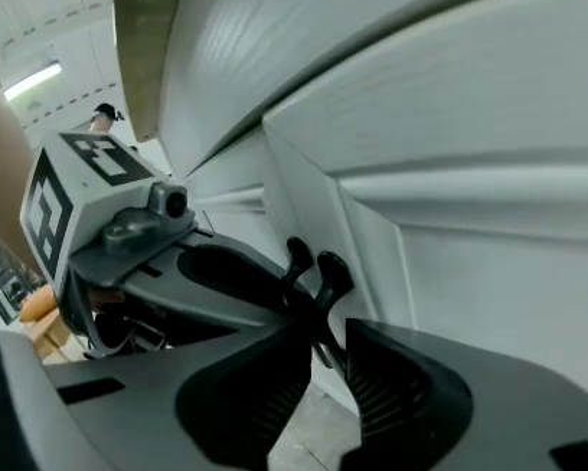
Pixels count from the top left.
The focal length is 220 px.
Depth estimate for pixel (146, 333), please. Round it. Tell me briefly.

Roughly 12 centimetres.

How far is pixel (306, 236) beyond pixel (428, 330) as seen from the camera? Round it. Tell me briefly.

Approximately 3 centimetres.

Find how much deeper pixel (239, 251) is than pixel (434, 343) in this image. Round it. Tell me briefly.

9 centimetres, approximately.

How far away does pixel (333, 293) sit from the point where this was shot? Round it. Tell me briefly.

It's about 10 centimetres away.

